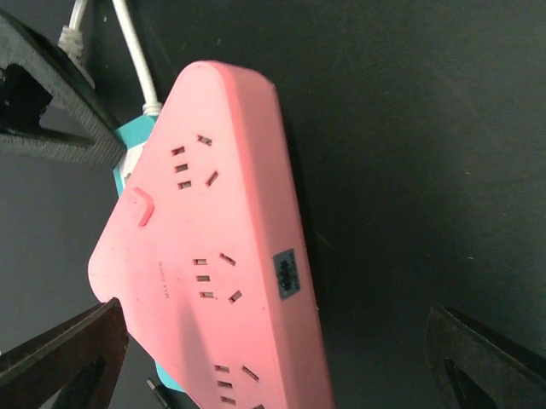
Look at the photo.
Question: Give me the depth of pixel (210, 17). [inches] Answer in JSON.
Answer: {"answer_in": 7.0}

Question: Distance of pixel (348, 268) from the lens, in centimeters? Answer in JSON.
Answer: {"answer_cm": 15.5}

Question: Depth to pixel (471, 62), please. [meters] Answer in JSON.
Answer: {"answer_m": 0.116}

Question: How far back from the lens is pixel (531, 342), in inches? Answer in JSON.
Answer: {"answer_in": 4.7}

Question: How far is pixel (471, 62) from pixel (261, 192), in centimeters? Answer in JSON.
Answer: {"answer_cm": 8.7}

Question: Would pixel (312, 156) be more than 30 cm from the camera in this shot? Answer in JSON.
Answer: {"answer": false}

